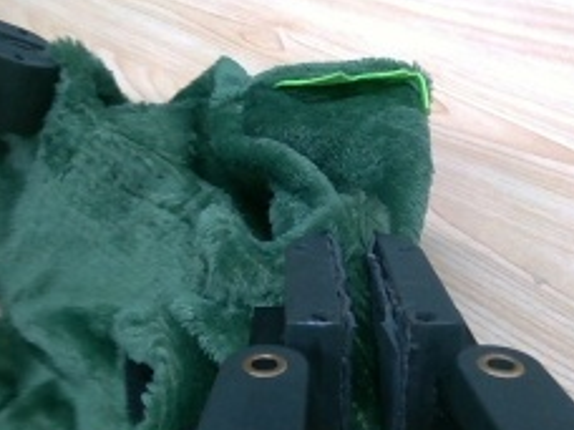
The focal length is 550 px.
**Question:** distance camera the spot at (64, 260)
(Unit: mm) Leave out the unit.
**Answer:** 132

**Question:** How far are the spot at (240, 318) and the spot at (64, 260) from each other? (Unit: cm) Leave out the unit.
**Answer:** 6

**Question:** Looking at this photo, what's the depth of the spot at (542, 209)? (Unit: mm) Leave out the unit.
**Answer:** 210

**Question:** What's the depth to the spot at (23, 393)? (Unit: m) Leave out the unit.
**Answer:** 0.17

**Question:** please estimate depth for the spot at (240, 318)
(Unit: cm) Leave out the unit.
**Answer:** 9

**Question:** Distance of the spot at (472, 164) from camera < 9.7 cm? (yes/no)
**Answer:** no

